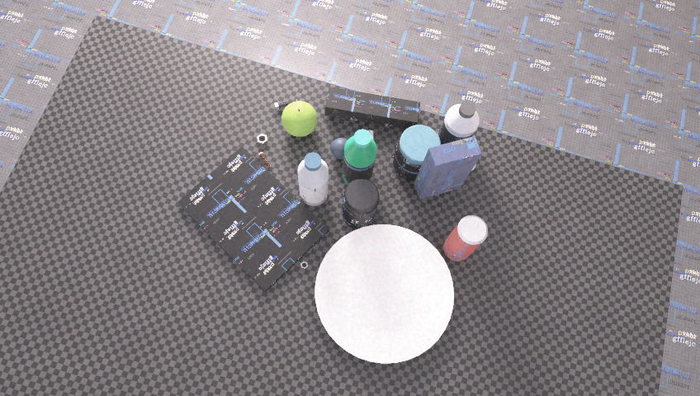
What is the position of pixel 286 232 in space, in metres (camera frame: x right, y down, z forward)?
(-0.120, 0.065, 1.130)

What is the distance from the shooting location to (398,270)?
1126 mm

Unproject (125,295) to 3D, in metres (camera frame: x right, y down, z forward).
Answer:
(-0.411, 0.179, 1.091)

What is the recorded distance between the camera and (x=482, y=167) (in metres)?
1.21

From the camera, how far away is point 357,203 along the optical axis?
104.9 centimetres

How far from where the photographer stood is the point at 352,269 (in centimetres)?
112.2

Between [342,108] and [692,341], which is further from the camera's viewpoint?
[692,341]

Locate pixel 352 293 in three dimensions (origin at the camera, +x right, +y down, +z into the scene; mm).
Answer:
(4, 178, 1107)

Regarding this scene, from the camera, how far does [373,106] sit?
1200 millimetres

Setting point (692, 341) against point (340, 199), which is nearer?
point (340, 199)

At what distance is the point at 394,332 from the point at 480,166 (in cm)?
38.1

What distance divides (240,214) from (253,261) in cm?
9.7

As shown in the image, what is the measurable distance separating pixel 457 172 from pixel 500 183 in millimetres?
155

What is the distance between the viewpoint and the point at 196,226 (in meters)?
1.14

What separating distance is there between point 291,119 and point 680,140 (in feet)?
5.34

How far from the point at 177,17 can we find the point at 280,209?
4.480 ft

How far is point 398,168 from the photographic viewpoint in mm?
1169

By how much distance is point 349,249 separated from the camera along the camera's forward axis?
3.690 ft

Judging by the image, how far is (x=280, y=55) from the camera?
217.5cm

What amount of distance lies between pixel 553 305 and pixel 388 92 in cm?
120.3
